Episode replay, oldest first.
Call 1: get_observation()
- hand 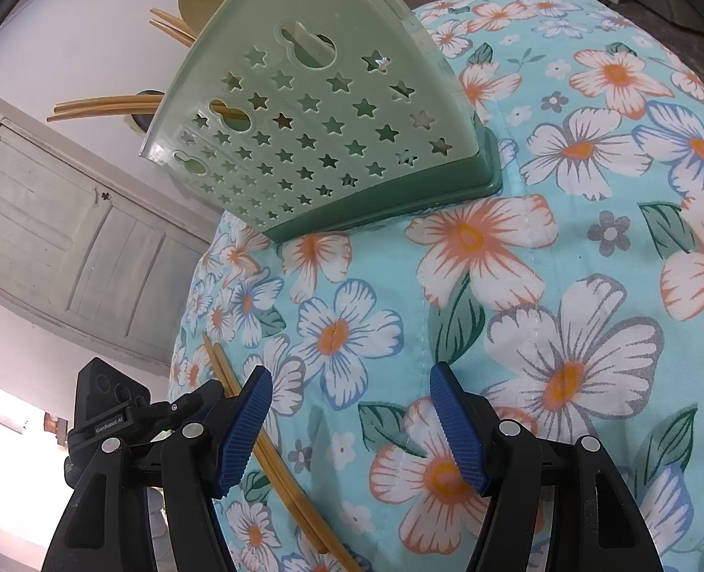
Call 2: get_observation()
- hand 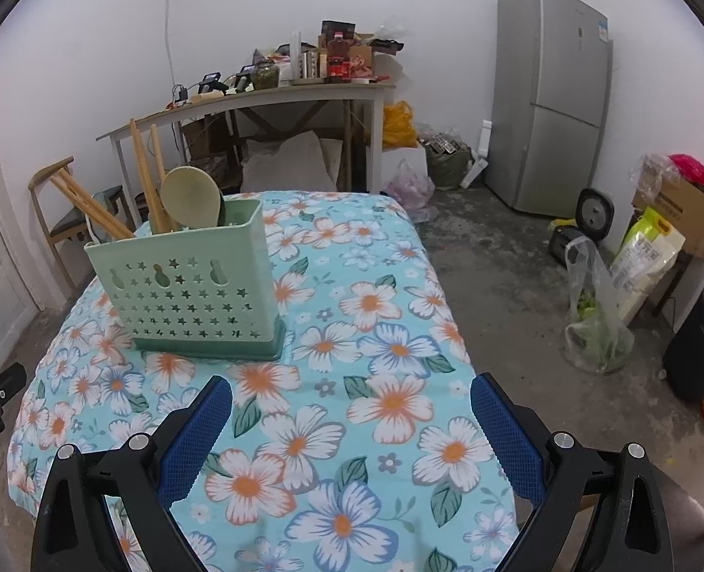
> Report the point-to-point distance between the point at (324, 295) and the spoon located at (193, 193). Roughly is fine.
About 18 cm apart.
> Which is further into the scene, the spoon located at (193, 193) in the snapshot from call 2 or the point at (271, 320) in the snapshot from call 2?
That would be the point at (271, 320) in the snapshot from call 2.
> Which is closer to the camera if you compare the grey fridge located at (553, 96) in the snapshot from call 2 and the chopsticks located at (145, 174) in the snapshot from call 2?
The chopsticks is closest.
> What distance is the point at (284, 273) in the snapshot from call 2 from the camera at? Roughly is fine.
That's 37 cm.
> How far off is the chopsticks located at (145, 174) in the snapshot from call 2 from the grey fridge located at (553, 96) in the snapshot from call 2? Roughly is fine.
~191 cm
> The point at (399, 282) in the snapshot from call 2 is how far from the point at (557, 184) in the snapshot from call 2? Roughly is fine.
Estimated: 183 cm.
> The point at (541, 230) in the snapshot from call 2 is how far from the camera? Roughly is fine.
About 154 cm.
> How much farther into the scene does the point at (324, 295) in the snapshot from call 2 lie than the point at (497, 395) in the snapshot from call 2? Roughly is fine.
Close to 25 cm.
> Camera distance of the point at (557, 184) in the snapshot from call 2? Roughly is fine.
It's about 150 cm away.
